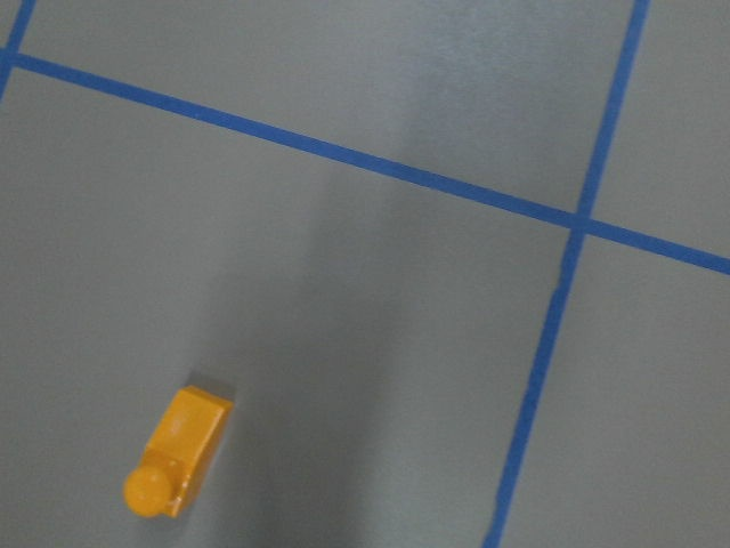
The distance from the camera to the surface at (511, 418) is 34.1 cm.
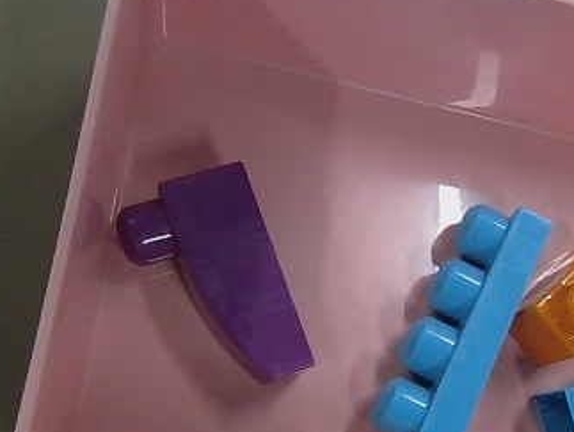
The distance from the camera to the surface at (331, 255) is 39.4 cm.
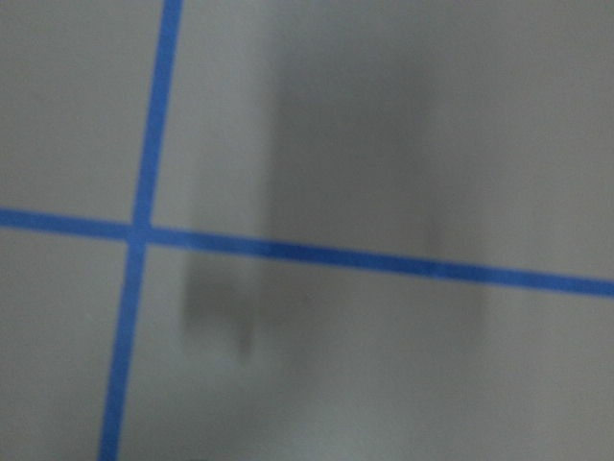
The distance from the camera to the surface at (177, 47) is 25.8 cm.
